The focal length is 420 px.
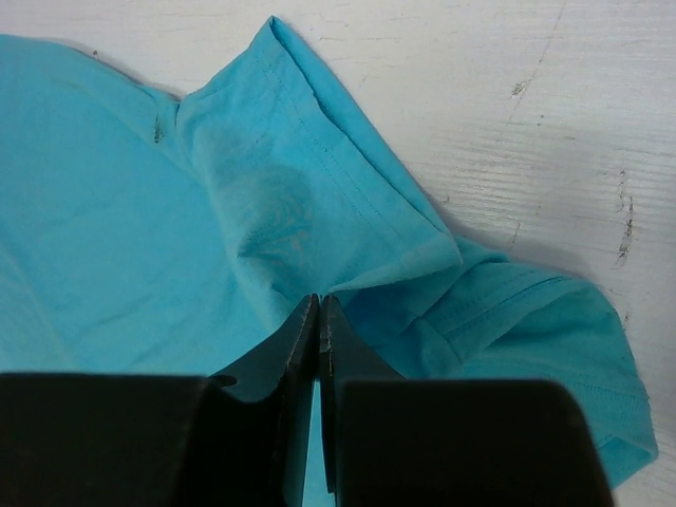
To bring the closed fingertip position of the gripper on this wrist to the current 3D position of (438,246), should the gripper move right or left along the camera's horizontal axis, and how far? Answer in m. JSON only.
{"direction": "right", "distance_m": 0.049}

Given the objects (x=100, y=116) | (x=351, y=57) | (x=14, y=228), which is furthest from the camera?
(x=14, y=228)

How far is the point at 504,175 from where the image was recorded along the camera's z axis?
0.169m

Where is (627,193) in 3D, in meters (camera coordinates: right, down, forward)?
(0.107, -0.024, 0.151)

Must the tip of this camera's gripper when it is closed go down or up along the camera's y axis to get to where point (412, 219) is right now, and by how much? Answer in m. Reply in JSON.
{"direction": "up", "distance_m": 0.035}

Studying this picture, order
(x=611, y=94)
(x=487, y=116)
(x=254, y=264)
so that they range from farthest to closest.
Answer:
1. (x=254, y=264)
2. (x=487, y=116)
3. (x=611, y=94)

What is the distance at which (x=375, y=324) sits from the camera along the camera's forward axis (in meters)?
0.201

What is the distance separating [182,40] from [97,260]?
166mm

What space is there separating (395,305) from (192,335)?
0.461 ft

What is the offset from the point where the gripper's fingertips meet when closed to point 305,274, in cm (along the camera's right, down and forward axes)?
(-1.1, -0.9, 6.9)

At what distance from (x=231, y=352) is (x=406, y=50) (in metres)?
0.189

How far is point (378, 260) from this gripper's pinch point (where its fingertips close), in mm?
58

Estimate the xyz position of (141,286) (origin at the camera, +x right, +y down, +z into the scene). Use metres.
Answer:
(-0.135, 0.018, 0.282)

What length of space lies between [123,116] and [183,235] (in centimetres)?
8.6

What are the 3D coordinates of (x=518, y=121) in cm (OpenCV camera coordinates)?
(7.2, -5.5, 16.4)

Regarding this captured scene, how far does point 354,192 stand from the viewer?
20.1 cm

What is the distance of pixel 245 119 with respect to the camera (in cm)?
22.2

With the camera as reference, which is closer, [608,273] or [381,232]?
[608,273]

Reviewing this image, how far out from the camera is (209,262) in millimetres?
249

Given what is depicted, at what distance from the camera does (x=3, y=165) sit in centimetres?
34.2

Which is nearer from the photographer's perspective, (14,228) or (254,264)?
(254,264)

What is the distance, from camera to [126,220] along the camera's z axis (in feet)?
0.920

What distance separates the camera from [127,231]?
28.1 centimetres

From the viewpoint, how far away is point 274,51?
0.668ft

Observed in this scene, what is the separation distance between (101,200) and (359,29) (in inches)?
8.40

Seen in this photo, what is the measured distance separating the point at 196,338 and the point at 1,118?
0.844 feet

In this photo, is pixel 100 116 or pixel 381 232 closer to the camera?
pixel 381 232
